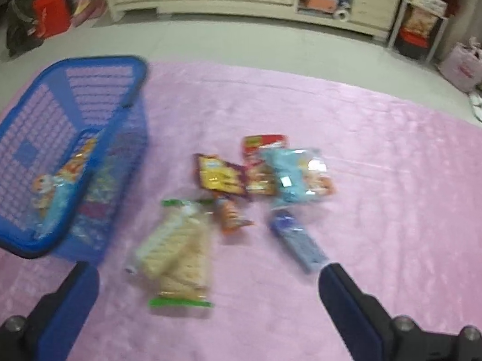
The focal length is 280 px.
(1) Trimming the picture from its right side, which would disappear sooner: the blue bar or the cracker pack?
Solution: the blue bar
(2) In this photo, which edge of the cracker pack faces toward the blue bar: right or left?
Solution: right
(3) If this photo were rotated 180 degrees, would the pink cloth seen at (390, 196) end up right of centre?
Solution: no
